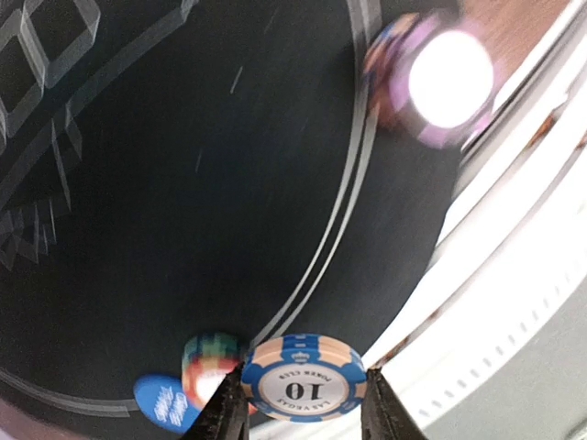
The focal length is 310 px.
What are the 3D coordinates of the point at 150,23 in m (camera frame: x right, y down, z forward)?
(-0.059, -0.080, 0.092)

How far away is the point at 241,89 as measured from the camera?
105 millimetres

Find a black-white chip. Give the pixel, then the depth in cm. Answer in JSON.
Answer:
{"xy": [440, 77], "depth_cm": 7.9}

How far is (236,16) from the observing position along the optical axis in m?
0.10

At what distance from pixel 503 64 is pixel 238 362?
0.18m

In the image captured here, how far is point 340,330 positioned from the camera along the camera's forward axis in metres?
0.14

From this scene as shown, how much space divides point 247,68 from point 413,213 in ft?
0.29

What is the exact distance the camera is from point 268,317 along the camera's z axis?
13.8cm

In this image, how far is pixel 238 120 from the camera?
0.11 metres

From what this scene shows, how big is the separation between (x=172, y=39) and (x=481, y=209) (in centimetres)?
15.4

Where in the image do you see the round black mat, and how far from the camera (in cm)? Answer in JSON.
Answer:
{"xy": [184, 183], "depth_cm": 11.5}

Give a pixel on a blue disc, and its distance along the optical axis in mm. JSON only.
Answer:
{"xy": [160, 403], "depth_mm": 150}

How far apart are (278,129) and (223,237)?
0.05 meters

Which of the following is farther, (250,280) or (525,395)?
(525,395)

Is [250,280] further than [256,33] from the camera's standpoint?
Yes

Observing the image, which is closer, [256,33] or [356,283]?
[256,33]

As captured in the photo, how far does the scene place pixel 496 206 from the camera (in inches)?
5.16

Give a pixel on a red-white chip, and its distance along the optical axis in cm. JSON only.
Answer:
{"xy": [209, 362], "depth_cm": 12.7}

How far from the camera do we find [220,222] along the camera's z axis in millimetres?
121

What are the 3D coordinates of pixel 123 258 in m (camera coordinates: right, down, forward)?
(-0.081, 0.014, 0.123)

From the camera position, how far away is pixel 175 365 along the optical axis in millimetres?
145
